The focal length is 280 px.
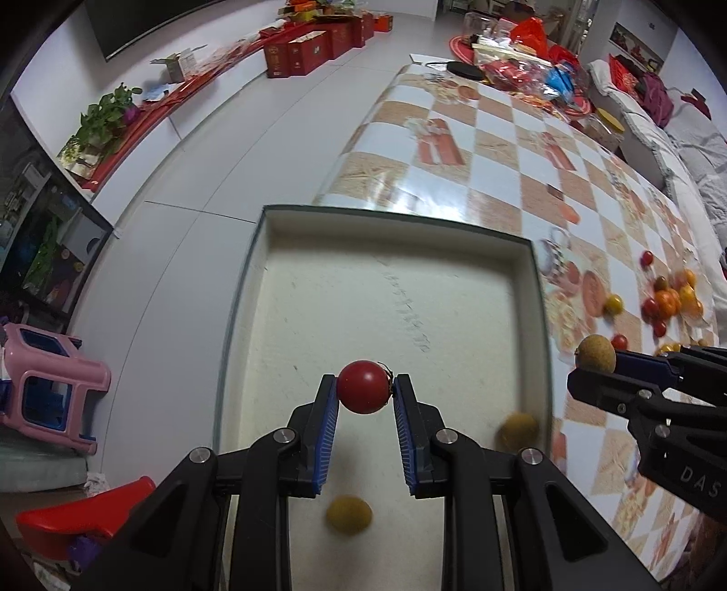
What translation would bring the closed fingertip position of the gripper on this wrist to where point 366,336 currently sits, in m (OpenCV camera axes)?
(0.000, -0.017, 0.059)

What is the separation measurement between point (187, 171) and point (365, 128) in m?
1.192

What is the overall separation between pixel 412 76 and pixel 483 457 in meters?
0.508

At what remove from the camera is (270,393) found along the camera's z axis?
0.173 meters

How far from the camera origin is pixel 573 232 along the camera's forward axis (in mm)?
243

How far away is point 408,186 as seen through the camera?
0.804 feet

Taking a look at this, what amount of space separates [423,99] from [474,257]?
268 mm

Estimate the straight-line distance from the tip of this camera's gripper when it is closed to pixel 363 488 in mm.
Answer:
85

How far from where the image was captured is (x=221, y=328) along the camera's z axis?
0.770 m

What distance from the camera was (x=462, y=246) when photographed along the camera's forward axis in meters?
0.213

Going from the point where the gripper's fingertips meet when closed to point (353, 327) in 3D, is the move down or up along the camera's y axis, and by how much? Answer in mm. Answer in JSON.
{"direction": "up", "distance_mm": 23}

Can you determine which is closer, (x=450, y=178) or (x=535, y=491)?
(x=535, y=491)

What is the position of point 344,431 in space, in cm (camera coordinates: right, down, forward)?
(-1.4, 7.8, 16.8)

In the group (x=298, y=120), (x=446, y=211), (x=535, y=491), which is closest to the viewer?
(x=535, y=491)

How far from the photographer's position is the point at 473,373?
18.5cm

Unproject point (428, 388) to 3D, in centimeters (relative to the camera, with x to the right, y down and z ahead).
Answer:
(4.2, 5.2, 18.0)

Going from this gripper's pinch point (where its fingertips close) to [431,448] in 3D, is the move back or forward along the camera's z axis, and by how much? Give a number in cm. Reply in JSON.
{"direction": "back", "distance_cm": 5.4}

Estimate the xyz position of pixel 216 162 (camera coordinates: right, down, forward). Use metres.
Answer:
(-0.686, -0.677, 1.016)

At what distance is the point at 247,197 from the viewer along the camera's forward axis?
0.938 metres

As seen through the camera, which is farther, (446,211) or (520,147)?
(520,147)

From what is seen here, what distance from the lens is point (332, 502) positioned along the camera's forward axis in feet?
0.473

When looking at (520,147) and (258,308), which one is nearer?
(258,308)

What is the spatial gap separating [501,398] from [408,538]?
0.121 meters

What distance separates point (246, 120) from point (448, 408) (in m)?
1.593

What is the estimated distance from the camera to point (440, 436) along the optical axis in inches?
3.06

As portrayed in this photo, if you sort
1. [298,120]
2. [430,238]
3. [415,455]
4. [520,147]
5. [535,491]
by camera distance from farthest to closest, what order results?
[298,120]
[520,147]
[430,238]
[415,455]
[535,491]

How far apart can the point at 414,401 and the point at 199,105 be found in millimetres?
1664
